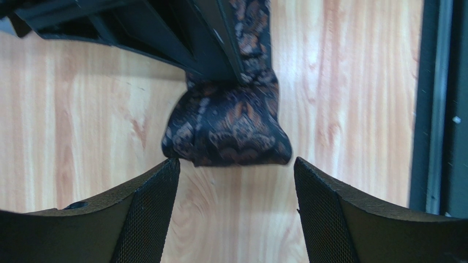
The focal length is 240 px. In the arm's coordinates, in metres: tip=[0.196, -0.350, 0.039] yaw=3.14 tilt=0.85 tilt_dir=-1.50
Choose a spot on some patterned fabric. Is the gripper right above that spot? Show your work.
Patterned fabric: pixel (225, 132)
Spot straight below the gripper: (236, 163)
Offset right in the image ~ -0.006 m
Offset up in the image ~ 0.020 m
Image right, in the arm's axes = (cos(yaw), sin(yaw)) = (cos(3.14), sin(3.14)) = (-1.000, 0.002)
Image up, in the arm's axes = (-sin(yaw), cos(yaw)) = (-0.002, -1.000)
Move = offset right * image right + offset up * image up = -0.006 * (-1.000, 0.002) + 0.020 * (-0.002, -1.000) = (0.006, -0.020) m
Goal = tip + move = (0.196, -0.350) + (0.006, -0.020) = (0.202, -0.370) m
Length of the move = sqrt(0.006**2 + (-0.020)**2) = 0.021 m
Lined up (within 0.02 m)? 0.021 >= 0.02, so no
